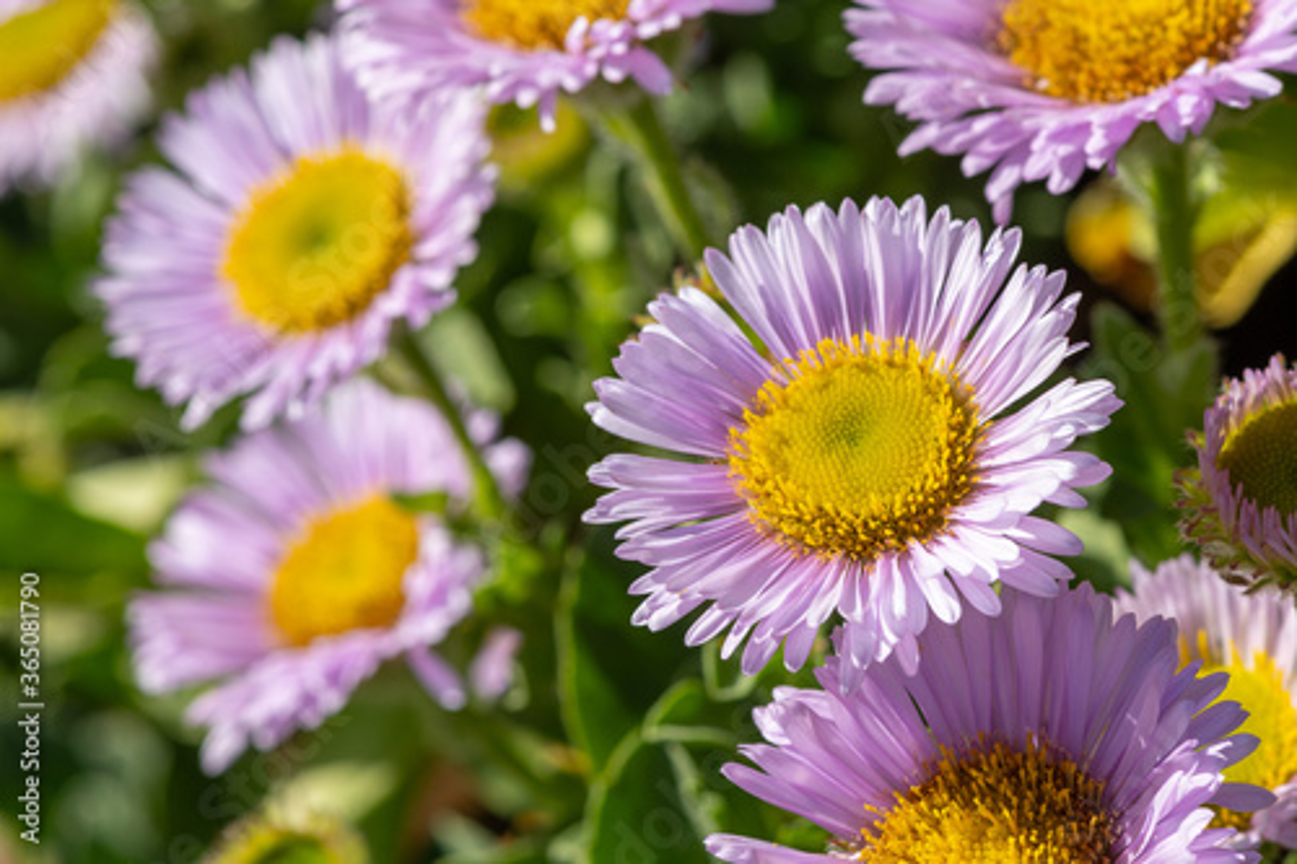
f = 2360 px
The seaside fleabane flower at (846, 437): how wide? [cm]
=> That'd be about 3.4 cm.
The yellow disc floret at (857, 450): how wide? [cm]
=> That'd be about 1.7 cm.
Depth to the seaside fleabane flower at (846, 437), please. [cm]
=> Maybe 16.2 cm.
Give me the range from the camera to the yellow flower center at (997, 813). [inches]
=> Looks like 6.0 in.
